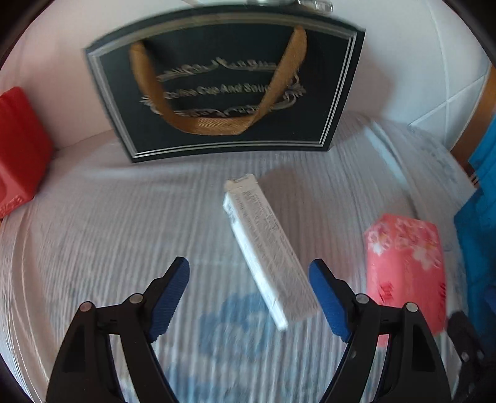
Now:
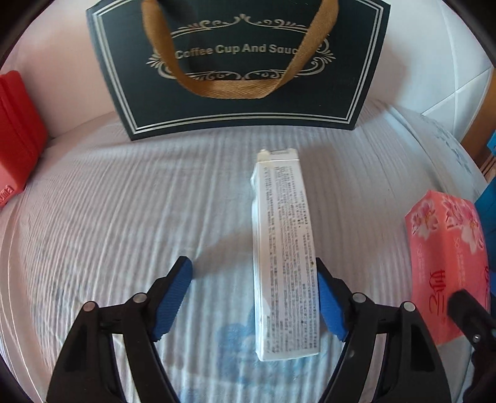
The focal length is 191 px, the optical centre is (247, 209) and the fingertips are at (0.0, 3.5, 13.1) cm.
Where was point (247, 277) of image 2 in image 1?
[221, 279]
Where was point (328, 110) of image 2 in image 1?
[301, 136]
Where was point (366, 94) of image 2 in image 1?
[338, 119]
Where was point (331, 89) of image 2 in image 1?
[303, 119]
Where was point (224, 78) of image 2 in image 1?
[207, 115]
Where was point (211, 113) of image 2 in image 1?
[198, 143]
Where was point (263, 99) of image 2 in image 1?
[239, 134]
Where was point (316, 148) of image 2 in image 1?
[287, 172]
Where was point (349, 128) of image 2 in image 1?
[323, 150]
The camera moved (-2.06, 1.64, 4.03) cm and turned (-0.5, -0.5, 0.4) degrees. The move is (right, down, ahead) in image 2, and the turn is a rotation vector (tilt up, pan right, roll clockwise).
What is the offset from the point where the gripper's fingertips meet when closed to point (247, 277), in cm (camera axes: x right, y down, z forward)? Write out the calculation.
Same point in image 1: (221, 279)
Lens distortion: small
With the camera's turn undone = (221, 279) rotated by (0.5, 0.5, -0.4) degrees = (223, 277)
Disparity in x = 223 - 247 = -24 px
Pixels from centre = 223 - 247 = -24 px
Depth = (focal length * move right - pixels from centre * move ahead) / disparity = (191 * (-2.06) - (-24) * 4.03) / (-24) = (-393.46 - (-96.72)) / (-24) = -296.74 / (-24) = 12.4 cm
Right of the camera ~ 0.0 cm
Down from the camera ~ 4.6 cm
From the fingertips = (right, down, depth) - fingertips = (0.0, 4.6, 12.4) - (0.0, 3.5, 13.1) = (0.0, 1.1, -0.7) cm
Between the fingers? yes
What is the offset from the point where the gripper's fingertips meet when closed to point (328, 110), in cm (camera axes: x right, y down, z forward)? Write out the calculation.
Same point in image 1: (301, 136)
Lens distortion: too large to triangulate
Estimated depth ~ 17.7 cm
Right of the camera ~ 9.0 cm
Down from the camera ~ -10.9 cm
From the fingertips = (right, down, depth) - fingertips = (9.0, -10.9, 17.7) - (0.0, 3.5, 13.1) = (9.0, -14.4, 4.6) cm
Between the fingers? no
